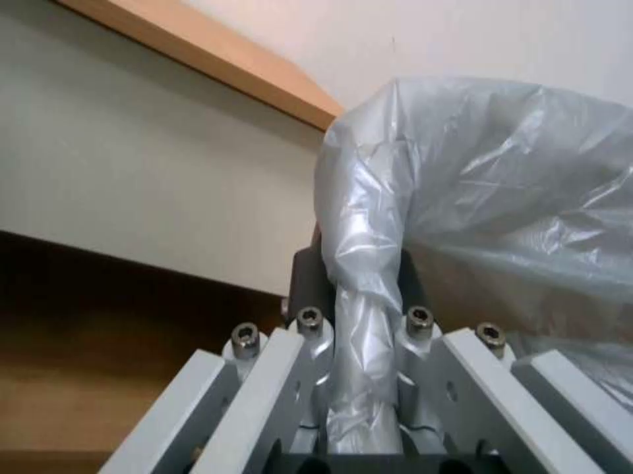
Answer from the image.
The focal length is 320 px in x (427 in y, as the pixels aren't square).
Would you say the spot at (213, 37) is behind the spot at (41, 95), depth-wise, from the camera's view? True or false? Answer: True.
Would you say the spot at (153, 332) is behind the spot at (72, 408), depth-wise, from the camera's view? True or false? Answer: True.
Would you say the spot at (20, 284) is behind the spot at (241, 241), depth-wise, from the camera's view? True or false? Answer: True.
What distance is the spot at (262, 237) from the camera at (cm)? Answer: 31.3cm.
